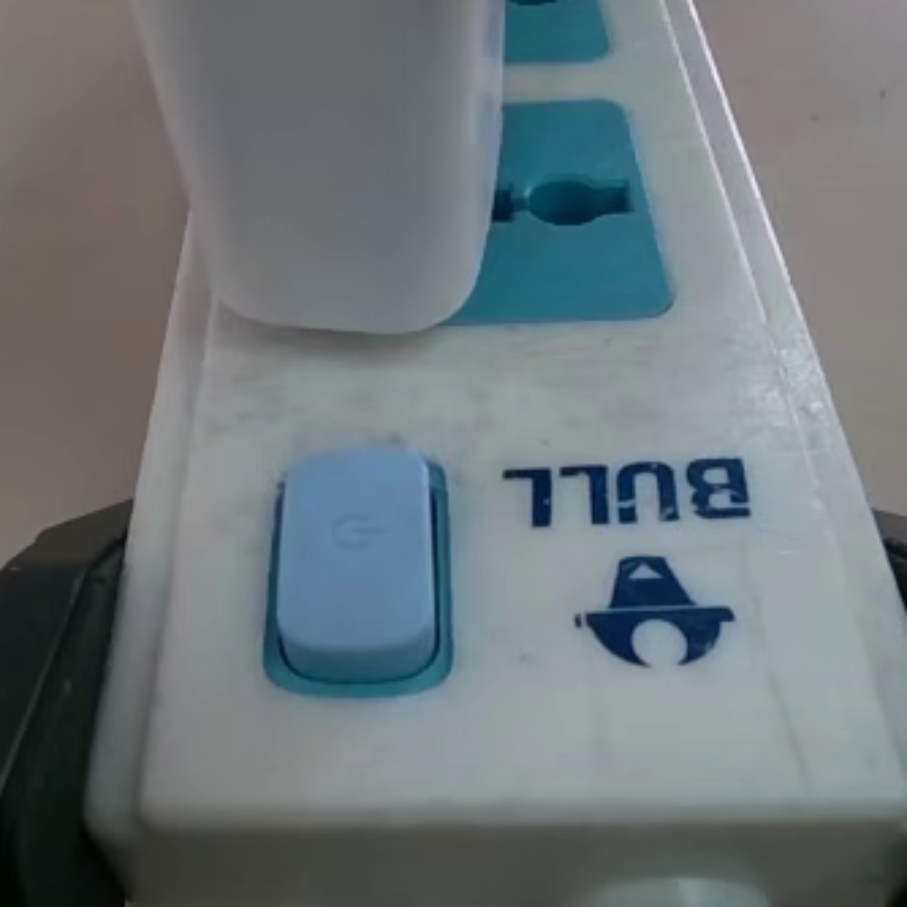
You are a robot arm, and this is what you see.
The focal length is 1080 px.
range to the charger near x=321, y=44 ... 6.7cm
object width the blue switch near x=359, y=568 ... 1.1cm
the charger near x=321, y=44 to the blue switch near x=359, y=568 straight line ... 3.5cm
